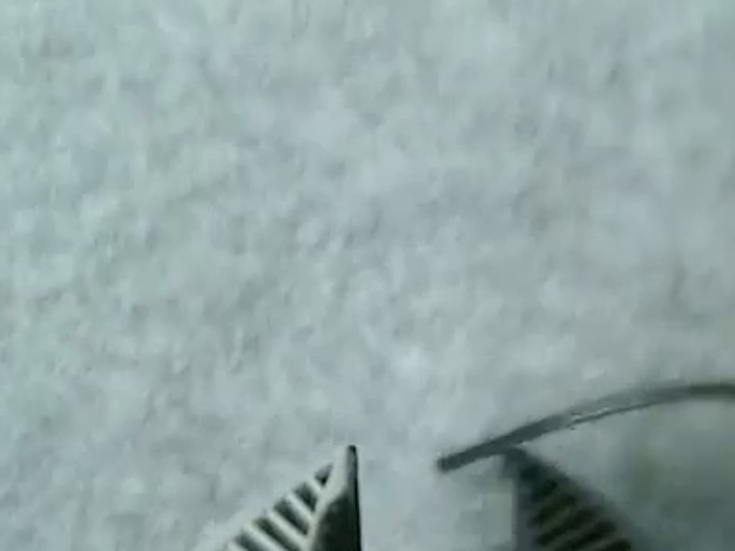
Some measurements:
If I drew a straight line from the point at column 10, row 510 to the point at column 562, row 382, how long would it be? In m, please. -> 0.118m.
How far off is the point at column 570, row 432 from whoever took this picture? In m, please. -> 0.169m.
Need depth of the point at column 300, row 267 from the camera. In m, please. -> 0.192m.
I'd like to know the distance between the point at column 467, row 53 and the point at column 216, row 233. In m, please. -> 0.075m.
